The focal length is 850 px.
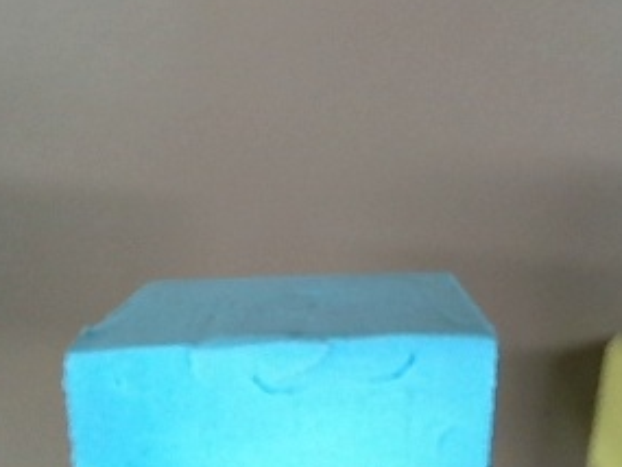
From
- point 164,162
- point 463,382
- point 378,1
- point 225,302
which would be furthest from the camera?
point 164,162

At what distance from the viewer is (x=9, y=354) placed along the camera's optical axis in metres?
0.370

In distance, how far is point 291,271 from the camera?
35.4cm

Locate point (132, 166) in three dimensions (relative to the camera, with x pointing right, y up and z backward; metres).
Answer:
(-0.072, 0.027, -0.346)

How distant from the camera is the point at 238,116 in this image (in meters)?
0.338

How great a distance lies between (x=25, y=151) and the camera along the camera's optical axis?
34.7cm

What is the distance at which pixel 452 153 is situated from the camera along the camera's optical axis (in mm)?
336

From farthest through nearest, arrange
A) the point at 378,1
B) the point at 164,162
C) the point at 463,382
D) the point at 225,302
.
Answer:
the point at 164,162 → the point at 378,1 → the point at 225,302 → the point at 463,382

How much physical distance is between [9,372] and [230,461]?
0.910ft

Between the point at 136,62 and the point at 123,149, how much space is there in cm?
3.6

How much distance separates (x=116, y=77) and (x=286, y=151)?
0.073 m

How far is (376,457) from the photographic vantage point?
12.2 centimetres

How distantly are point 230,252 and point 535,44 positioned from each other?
14.9 centimetres

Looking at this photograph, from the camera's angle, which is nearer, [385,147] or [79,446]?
[79,446]

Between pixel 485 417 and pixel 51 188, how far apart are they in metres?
0.268

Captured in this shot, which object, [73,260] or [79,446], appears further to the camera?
[73,260]

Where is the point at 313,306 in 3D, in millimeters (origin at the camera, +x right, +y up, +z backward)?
(1, -12, -141)

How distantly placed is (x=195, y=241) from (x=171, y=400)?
235 mm

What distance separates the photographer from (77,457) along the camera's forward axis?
12.3 cm

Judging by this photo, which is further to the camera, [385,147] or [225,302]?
[385,147]

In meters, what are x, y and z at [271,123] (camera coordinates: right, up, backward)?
(-0.015, 0.044, -0.337)

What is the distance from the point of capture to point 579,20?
12.57 inches

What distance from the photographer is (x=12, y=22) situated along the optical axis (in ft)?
1.094
